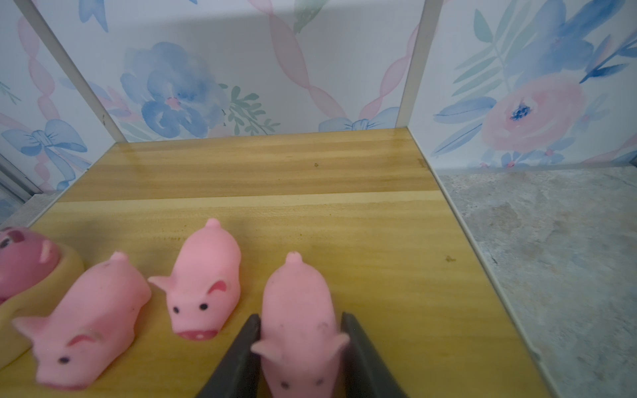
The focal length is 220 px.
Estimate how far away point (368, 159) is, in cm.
18.2
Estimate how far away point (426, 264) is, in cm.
11.9
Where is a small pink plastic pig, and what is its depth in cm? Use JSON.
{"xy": [302, 343], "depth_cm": 7.5}
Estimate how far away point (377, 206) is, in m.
0.149
